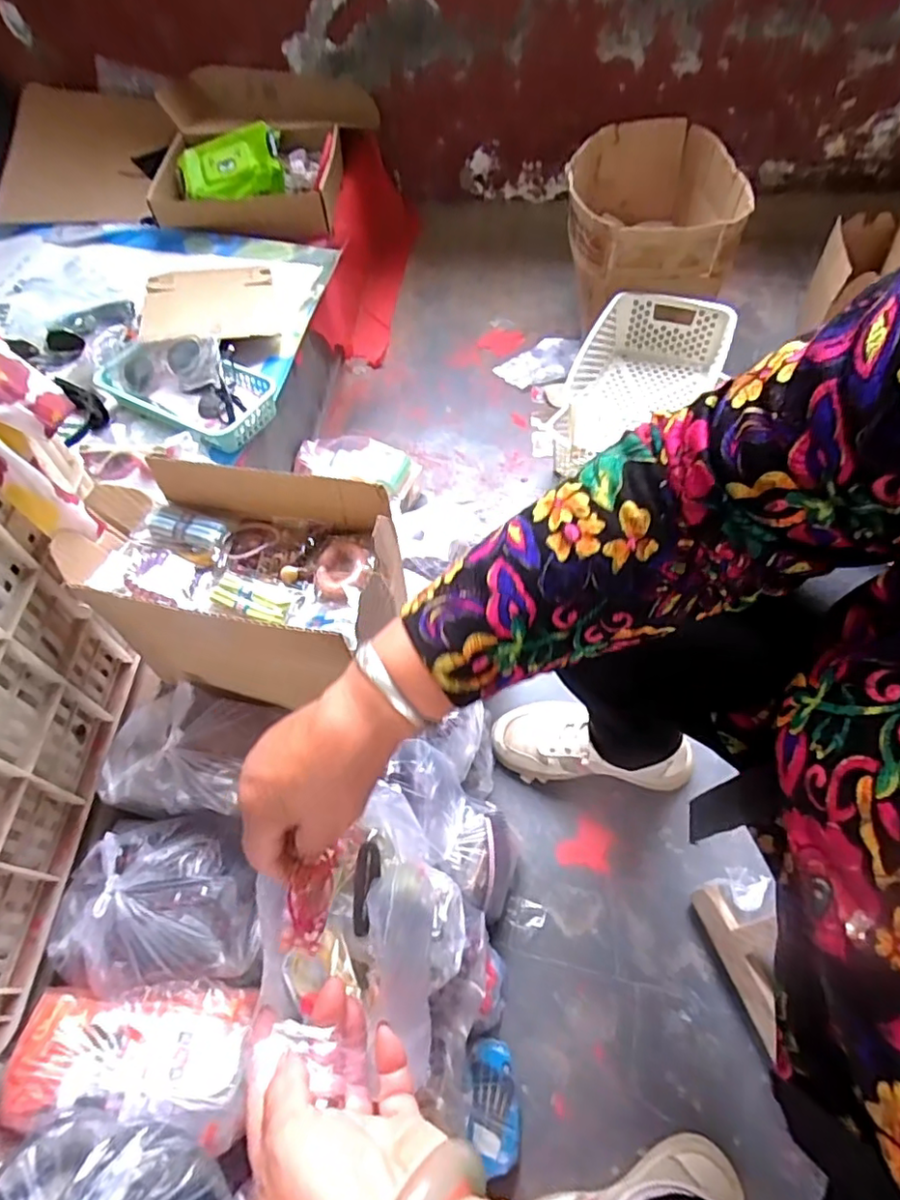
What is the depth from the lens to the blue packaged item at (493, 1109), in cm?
56.0
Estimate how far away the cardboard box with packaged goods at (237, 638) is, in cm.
53.5
